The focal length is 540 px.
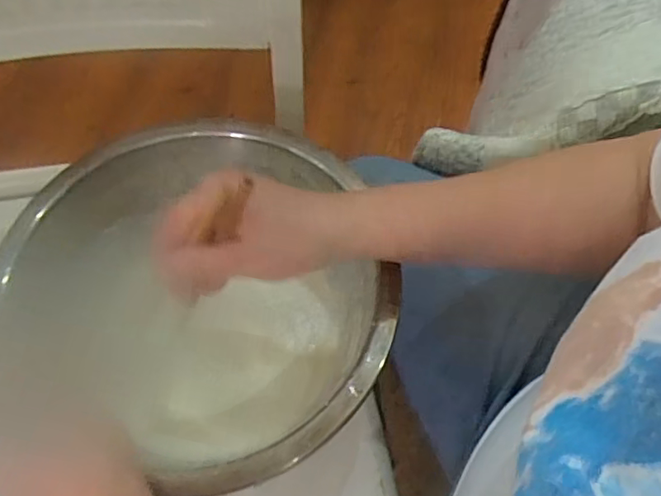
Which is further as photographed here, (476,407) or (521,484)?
(476,407)

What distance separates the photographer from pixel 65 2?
419 millimetres

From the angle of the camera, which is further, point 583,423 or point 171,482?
point 171,482

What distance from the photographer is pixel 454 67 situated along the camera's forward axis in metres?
1.105

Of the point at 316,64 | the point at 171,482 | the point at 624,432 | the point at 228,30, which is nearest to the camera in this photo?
the point at 624,432

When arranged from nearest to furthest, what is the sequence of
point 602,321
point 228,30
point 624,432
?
point 624,432, point 602,321, point 228,30

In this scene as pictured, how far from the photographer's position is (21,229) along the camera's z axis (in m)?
0.403

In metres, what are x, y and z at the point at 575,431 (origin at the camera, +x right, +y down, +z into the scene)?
(0.096, 0.072, 0.212)

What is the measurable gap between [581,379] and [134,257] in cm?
36.1

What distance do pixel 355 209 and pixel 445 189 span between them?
0.179 feet

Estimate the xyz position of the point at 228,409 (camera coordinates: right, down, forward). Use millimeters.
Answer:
(-79, 125, 413)

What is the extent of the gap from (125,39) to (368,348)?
321mm

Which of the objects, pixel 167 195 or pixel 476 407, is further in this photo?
pixel 167 195

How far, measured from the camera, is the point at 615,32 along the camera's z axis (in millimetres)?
449

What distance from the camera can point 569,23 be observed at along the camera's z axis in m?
0.487

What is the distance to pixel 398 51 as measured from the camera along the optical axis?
1088 mm

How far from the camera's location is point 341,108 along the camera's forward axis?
1073 mm

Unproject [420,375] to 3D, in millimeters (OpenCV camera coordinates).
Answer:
(73, 104, 438)

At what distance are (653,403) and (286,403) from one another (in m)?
0.279

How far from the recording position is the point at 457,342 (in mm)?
420

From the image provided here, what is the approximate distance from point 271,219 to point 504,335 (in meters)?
0.209

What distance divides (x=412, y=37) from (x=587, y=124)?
727 mm

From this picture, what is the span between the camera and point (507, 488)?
0.303 m
